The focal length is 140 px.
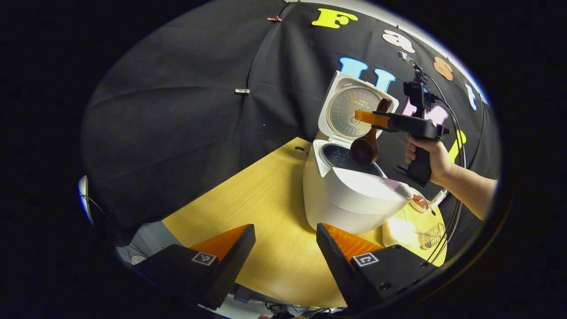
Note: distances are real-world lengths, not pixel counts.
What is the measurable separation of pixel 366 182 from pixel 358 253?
167 millimetres

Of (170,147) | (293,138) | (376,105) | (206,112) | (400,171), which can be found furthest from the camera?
(293,138)

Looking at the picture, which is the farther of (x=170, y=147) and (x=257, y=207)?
(x=170, y=147)

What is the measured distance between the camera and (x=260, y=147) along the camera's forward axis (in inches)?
37.84

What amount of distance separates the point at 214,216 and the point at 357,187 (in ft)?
0.968

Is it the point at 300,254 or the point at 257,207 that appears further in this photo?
the point at 257,207

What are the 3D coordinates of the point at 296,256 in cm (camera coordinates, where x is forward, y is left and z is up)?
(23.3, -2.3, -21.7)

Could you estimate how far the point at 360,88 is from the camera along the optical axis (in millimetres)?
322

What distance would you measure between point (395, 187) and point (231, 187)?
40.1 cm

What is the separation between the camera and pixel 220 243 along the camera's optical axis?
0.094 metres

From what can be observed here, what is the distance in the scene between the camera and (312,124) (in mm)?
798

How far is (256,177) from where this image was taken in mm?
438

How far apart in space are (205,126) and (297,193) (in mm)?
619

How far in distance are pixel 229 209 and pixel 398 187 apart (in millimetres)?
380

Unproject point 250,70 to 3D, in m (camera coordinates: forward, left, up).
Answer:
(0.664, 0.204, 0.635)

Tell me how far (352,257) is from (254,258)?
221mm

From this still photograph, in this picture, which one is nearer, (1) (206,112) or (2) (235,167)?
(1) (206,112)

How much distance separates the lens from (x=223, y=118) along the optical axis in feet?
2.389

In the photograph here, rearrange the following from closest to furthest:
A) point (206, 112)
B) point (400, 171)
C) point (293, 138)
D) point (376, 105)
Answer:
point (400, 171) → point (376, 105) → point (206, 112) → point (293, 138)

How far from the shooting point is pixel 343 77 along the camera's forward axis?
0.305 metres

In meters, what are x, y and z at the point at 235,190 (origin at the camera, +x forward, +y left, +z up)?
(0.362, 0.133, -0.084)

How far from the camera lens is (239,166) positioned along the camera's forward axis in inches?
39.55

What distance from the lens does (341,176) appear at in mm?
215
